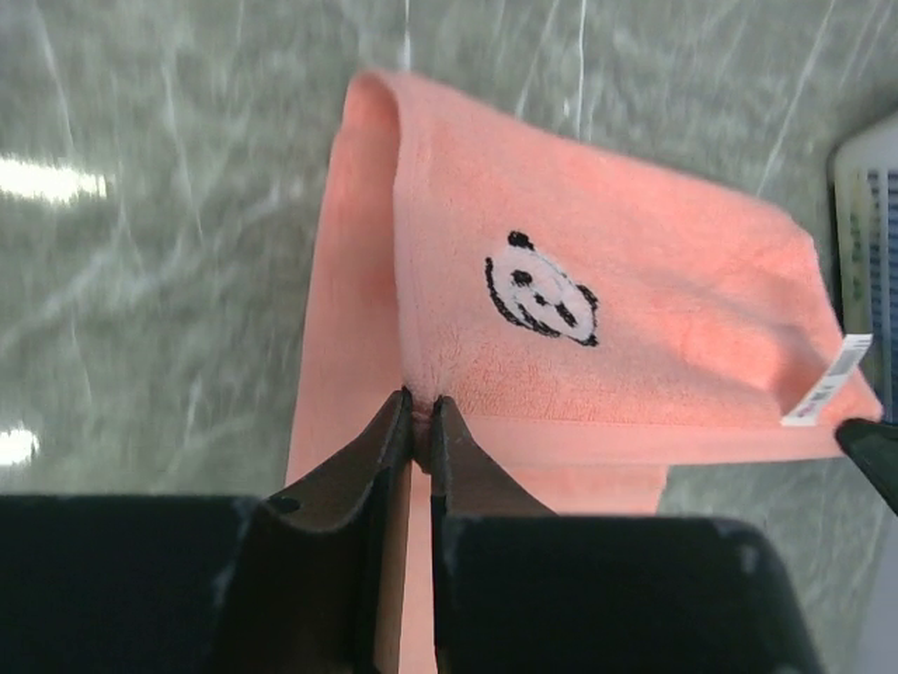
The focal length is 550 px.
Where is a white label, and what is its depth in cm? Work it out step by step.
Location: (856, 344)
Edges: (795, 426), (867, 334)
Size in the image = sqrt((867 - 795)**2 + (426 - 334)**2) = 117 px
Real size ~ 4.9 cm
Distance = focal length * real size / size in the image = 550 * 4.9 / 117 = 23.0 cm
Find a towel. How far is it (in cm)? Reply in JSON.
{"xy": [622, 319], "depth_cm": 21.3}
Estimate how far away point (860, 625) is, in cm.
60.4
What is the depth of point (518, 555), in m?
0.032
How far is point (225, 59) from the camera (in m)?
0.199
